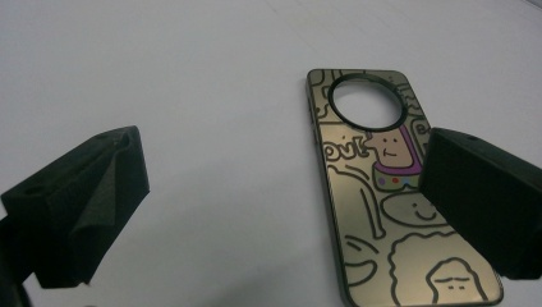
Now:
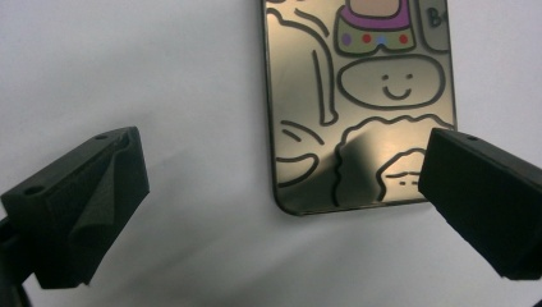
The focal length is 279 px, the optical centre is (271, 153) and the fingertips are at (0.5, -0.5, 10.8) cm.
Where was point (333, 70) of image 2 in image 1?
[376, 201]
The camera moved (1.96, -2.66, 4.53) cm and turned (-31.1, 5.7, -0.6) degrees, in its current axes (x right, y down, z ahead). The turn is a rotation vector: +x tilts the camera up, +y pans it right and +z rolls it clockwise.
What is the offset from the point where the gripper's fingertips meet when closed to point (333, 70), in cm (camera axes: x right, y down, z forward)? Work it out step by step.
Same point in image 1: (376, 201)
Lens distortion: small
Corrected for the turn = (376, 201) rotated by (31.1, -5.7, 0.6) degrees = (350, 46)
Disparity in y = 46 - 70 = -24 px
Pixels from centre = 46 - 153 = -107 px
Depth = (focal length * move down - pixels from centre * move ahead) / disparity = (279 * (-2.66) - (-107) * 4.53) / (-24) = (-742.14 - (-484.71)) / (-24) = -257.43 / (-24) = 10.7 cm
Right of the camera = (x - centre x) * depth / focal length = (333 - 271) * 10.7 / 279 = 2.4 cm
Down from the camera = (y - centre y) * depth / focal length = (70 - 153) * 10.7 / 279 = -3.2 cm
From the fingertips = (right, down, depth) - fingertips = (2.4, -3.2, 10.7) - (0.5, -0.5, 10.8) = (1.9, -2.7, -0.1) cm
Is that point where the fingertips would close? no
